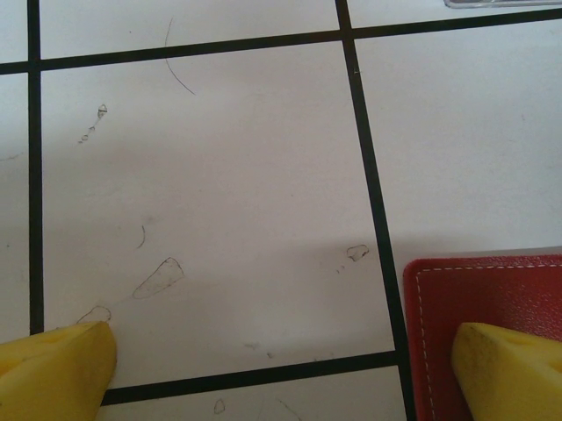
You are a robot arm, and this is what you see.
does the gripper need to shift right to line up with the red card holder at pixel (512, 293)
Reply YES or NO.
YES
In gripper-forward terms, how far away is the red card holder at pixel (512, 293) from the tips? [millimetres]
7
